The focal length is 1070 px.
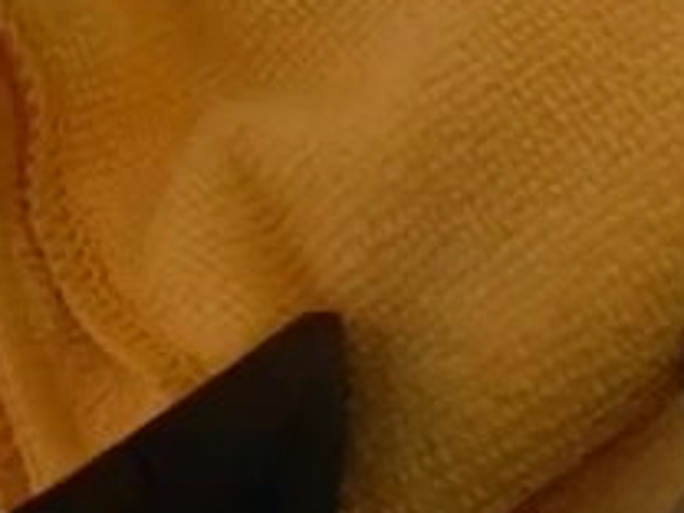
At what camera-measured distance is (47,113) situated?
0.423ft

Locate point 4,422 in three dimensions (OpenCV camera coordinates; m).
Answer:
(-0.040, 0.020, 0.135)

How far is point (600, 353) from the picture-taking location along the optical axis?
0.351ft

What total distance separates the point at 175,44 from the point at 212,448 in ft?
0.240

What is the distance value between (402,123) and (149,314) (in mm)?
38

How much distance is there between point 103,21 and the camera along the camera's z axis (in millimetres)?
131

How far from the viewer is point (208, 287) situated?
4.83 inches

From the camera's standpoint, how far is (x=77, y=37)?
0.129 meters

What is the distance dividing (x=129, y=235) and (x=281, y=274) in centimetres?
2.3

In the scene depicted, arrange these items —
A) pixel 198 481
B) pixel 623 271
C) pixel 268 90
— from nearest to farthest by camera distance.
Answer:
pixel 198 481 → pixel 623 271 → pixel 268 90

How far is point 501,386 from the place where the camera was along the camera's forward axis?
108 mm

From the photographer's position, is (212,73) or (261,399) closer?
(261,399)

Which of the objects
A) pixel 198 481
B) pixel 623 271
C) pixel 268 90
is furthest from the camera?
pixel 268 90

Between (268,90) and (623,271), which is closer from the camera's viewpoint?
(623,271)

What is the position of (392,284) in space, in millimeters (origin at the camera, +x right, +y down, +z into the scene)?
(6, 3, 114)

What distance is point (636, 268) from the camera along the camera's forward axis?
4.20 inches

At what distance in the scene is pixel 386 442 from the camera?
11.1 cm

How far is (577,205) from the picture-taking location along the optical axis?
10.9 centimetres

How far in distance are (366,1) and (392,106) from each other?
0.017 metres

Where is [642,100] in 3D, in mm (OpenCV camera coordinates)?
(32, -17, 110)

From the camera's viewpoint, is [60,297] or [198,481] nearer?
[198,481]
